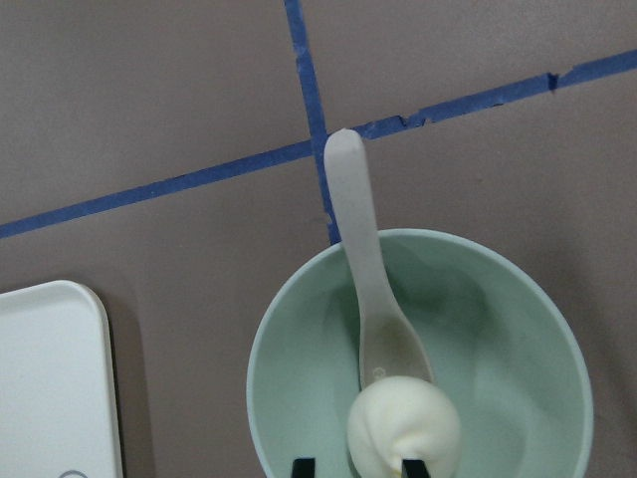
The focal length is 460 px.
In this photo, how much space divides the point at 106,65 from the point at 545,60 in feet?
0.910

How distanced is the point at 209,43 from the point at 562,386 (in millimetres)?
274

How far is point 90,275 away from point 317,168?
0.541 ft

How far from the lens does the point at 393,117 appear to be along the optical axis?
258 millimetres

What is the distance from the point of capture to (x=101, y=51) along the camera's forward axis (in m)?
0.320

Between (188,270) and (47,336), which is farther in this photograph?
(47,336)

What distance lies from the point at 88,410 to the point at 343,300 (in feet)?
0.609

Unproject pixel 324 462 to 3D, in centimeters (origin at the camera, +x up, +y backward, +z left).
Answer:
(-10.6, -21.6, -0.2)

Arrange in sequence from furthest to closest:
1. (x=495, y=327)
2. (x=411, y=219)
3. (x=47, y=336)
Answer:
(x=47, y=336)
(x=411, y=219)
(x=495, y=327)

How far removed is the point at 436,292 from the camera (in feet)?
0.720

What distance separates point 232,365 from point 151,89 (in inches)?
7.36

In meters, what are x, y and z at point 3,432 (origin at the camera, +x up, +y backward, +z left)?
(-0.129, -0.302, 0.209)

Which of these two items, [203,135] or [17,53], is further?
[17,53]

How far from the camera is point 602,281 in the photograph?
8.69 inches

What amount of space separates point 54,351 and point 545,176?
1.027 feet

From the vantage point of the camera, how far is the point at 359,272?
19.8 cm

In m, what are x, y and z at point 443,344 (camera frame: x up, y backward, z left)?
(-0.053, -0.227, -0.061)

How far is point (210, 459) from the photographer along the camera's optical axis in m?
0.263

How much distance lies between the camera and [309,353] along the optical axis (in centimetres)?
22.6

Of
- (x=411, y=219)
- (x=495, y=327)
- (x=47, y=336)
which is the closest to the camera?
(x=495, y=327)

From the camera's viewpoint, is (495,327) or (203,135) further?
(203,135)

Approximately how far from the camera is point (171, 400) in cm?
27.4

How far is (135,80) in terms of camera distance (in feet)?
1.014
